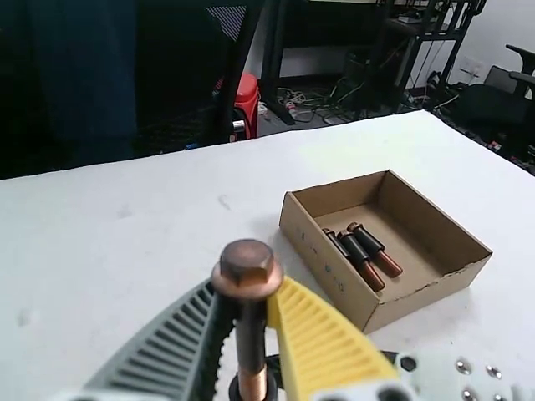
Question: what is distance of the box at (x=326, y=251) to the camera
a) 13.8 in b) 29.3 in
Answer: a

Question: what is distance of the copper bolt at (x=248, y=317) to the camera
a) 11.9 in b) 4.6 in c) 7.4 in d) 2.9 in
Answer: b

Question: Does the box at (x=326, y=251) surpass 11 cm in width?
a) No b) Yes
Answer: b

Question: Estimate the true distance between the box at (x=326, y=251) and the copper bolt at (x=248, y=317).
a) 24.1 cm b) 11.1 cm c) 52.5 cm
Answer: a

